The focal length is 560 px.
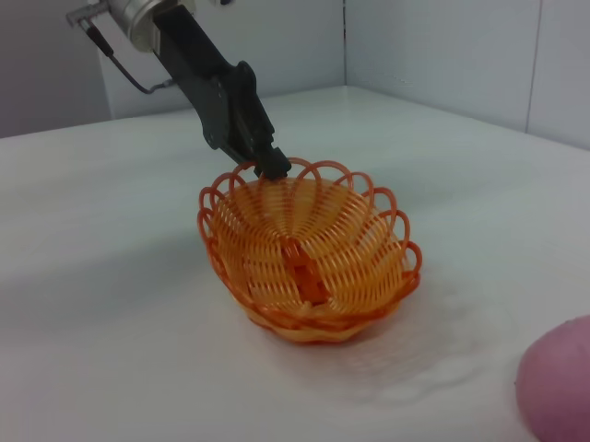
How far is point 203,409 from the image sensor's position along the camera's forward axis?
261 mm

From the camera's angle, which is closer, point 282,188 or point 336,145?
point 282,188

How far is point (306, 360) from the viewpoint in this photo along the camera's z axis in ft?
0.949

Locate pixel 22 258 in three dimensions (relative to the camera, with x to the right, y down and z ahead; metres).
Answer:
(-0.207, 0.027, 0.418)

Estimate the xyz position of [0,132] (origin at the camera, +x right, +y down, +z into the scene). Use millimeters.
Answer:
(-604, -181, 1133)

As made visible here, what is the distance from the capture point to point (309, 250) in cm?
37.0

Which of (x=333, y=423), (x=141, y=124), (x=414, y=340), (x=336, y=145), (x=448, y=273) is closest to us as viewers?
(x=333, y=423)

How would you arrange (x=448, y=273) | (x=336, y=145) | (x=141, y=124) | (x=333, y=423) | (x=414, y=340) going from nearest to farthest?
(x=333, y=423), (x=414, y=340), (x=448, y=273), (x=336, y=145), (x=141, y=124)

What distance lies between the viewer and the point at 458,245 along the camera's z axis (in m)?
0.397

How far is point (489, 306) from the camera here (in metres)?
0.326

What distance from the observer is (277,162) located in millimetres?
381

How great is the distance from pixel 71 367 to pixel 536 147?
0.492m

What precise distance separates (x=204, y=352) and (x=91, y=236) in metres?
0.195

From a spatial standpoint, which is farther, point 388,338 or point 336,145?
point 336,145

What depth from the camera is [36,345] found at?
0.315 metres

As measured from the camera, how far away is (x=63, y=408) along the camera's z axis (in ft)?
0.879

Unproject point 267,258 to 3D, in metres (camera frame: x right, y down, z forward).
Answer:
(-0.022, 0.024, 0.364)

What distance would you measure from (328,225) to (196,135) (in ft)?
1.270

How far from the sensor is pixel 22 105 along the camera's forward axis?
1.040m

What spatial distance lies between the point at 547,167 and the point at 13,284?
0.463 m

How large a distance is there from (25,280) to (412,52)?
60.4 cm

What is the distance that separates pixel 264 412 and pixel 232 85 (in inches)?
7.98

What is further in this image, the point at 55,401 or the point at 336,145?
the point at 336,145
